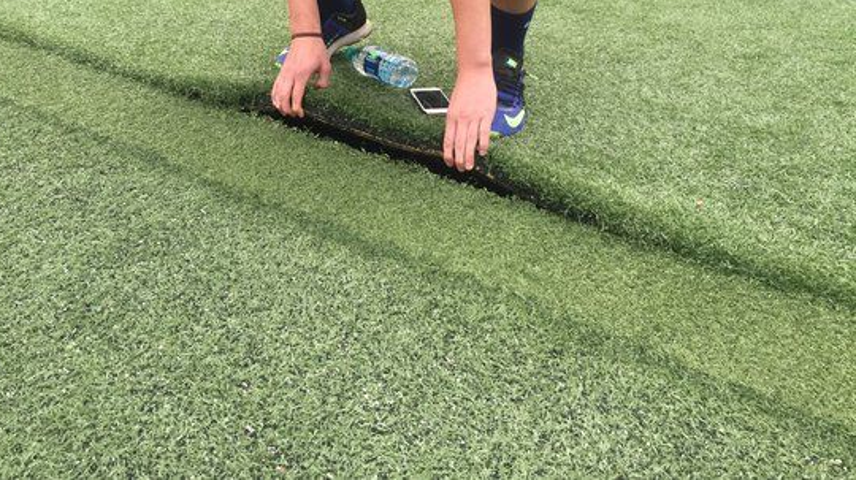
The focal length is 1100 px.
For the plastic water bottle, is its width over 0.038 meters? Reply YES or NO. YES.
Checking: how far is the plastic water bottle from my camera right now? Estimated at 2.29 meters.
